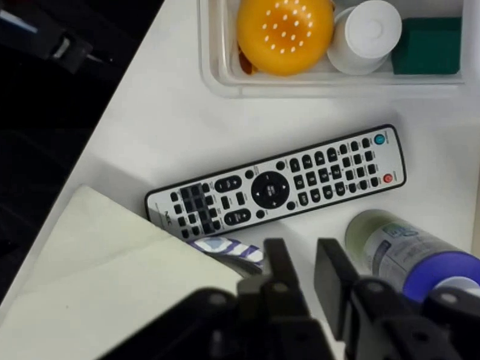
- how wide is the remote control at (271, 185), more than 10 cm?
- no
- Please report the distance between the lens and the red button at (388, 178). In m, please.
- 0.360 m or so.
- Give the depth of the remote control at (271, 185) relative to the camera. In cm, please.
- It's 36.2 cm away.
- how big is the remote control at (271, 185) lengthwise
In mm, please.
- I make the remote control at (271, 185) about 209 mm.
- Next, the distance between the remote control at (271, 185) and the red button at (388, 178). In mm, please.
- I get 95 mm.
